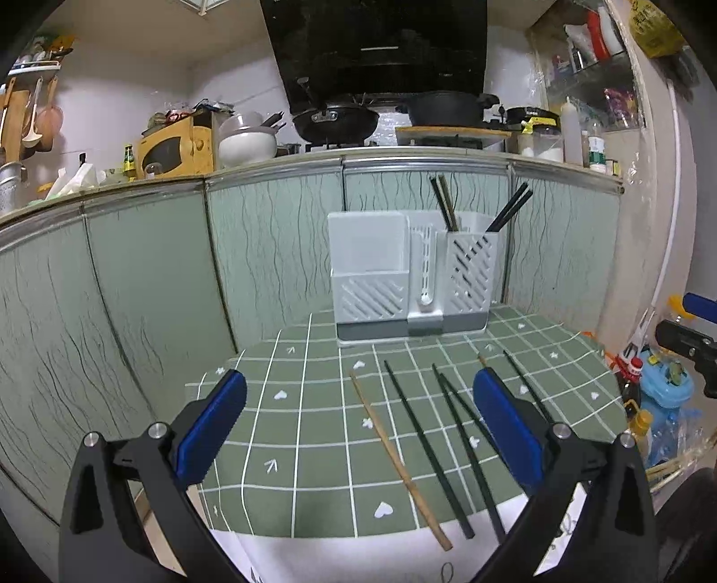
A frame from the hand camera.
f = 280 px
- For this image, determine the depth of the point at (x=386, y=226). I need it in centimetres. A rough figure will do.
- 36 cm
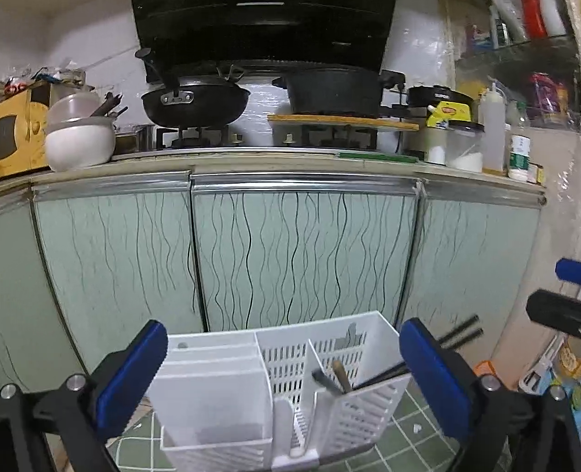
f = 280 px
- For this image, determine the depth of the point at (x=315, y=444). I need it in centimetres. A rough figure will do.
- 24 cm
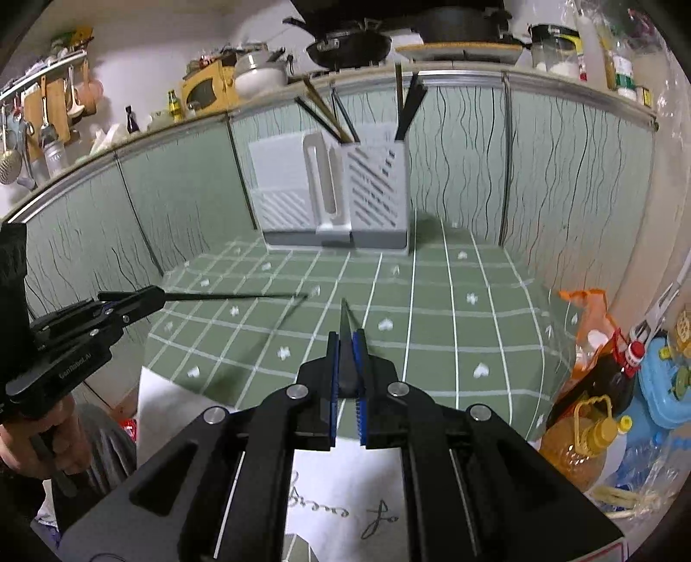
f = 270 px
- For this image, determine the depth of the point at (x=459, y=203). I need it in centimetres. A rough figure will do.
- 62 cm
